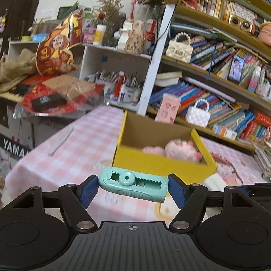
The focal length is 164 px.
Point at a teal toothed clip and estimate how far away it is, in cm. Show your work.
Location: (133, 185)
Edges: (130, 196), (135, 171)
Size in the image = √((135 - 130)² + (196 - 171)²) = 25 px
Physical size ≈ 2.3 cm
Distance from the camera = focal length · physical size / size in the image = 164 · 2.3 / 25 = 15.1 cm
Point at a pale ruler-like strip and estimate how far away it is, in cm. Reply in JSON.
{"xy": [60, 141], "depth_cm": 48.0}
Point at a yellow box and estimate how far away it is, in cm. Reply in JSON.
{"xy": [161, 164], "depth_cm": 34.2}
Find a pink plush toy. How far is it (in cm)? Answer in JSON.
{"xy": [181, 150], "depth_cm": 42.0}
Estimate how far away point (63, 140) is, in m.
0.485
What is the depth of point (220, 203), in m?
0.084
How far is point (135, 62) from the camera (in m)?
1.018
